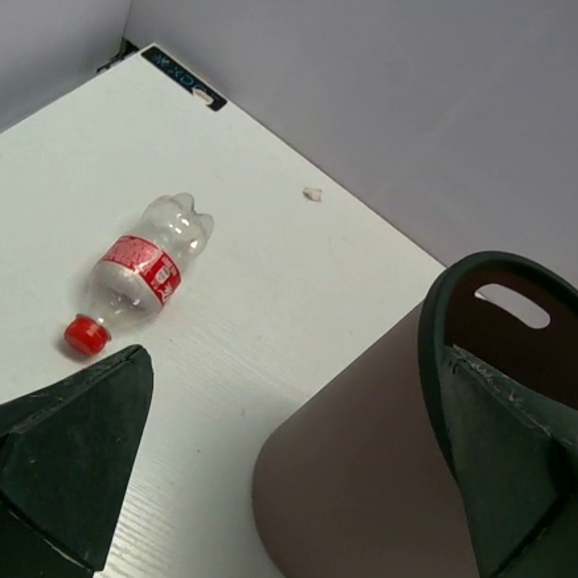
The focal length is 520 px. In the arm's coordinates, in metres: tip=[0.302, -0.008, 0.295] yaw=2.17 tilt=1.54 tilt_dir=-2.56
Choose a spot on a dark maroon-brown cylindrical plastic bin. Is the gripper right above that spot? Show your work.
Dark maroon-brown cylindrical plastic bin: pixel (349, 508)
Spot straight below the gripper: (81, 545)
Offset right in the image ≈ 0.117 m
Offset up in the image ≈ 0.008 m
Image right, in the arm's axes = (cos(yaw), sin(yaw)) = (cos(2.17), sin(2.17)) = (-0.564, 0.826)
Image up, in the arm's axes = (-sin(yaw), cos(yaw)) = (-0.826, -0.564)
Move = offset right × image right + offset up × image up = 0.117 × (-0.564, 0.826) + 0.008 × (-0.826, -0.564) = (-0.073, 0.092) m
Target = tip + move = (0.302, -0.008) + (-0.073, 0.092) = (0.229, 0.084) m
Length of the move = √((-0.073)² + 0.092²) = 0.117 m
Lined up (within 0.02 m)? 0.117 ≥ 0.02, so no
